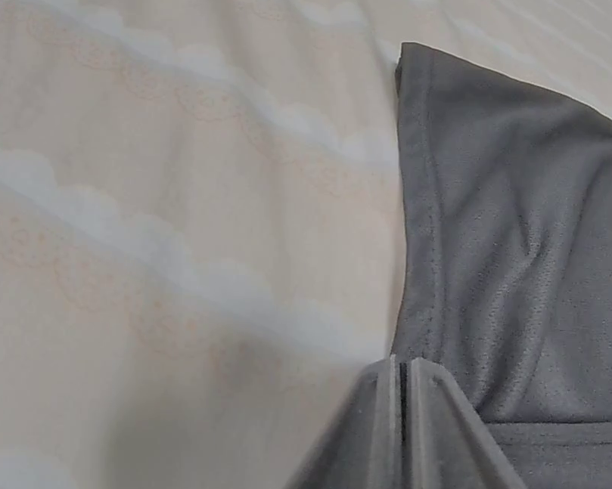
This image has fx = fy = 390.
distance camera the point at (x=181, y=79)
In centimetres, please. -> Around 15.6 cm.
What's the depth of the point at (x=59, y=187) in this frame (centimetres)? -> Around 12.8 cm.
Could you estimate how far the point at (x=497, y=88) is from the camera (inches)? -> Around 7.1 in.
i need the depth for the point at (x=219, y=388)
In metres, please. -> Around 0.118 m.
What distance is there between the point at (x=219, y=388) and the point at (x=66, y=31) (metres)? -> Around 0.161 m.
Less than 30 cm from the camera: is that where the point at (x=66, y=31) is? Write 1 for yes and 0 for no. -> 1
